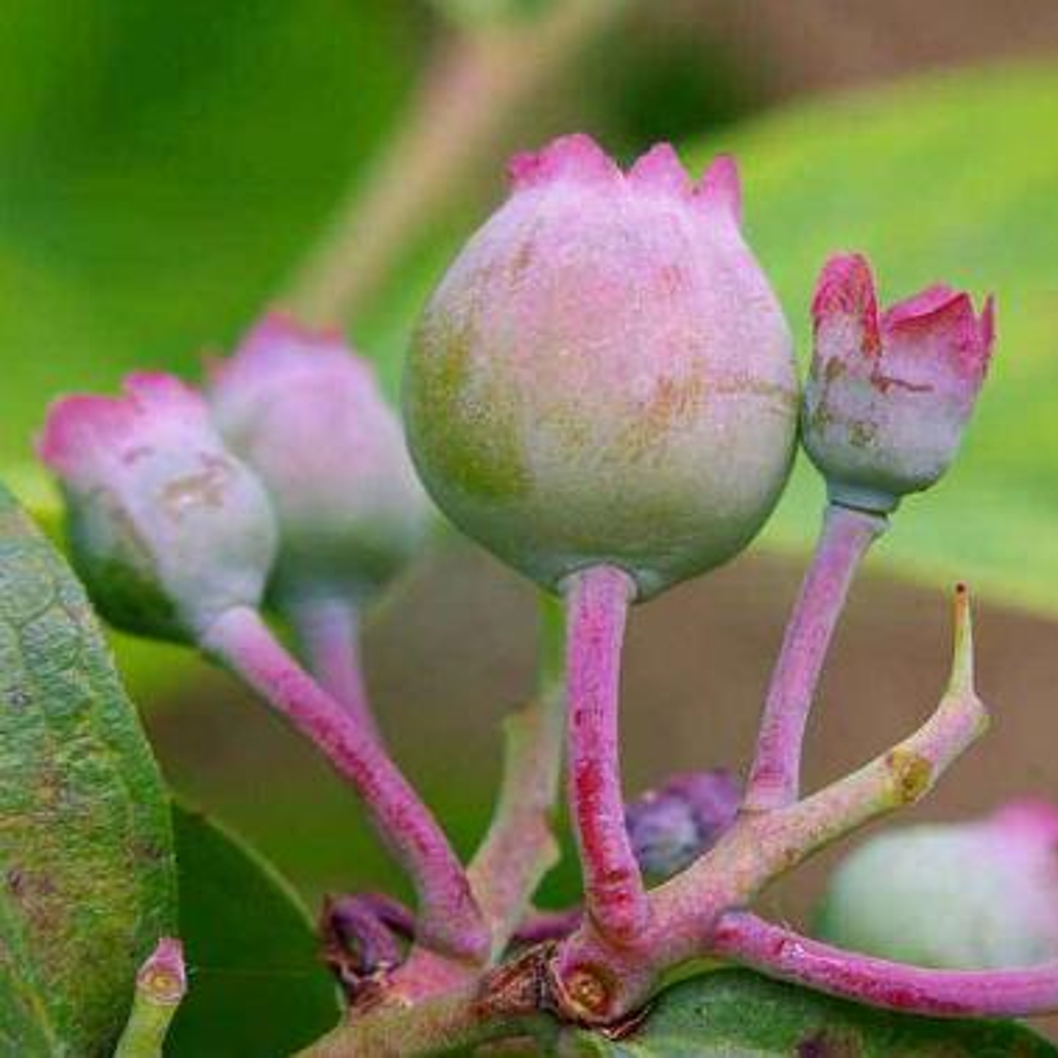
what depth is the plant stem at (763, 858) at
9.8 cm
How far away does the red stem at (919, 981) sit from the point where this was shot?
9.7 cm
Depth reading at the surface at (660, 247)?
10.2 cm
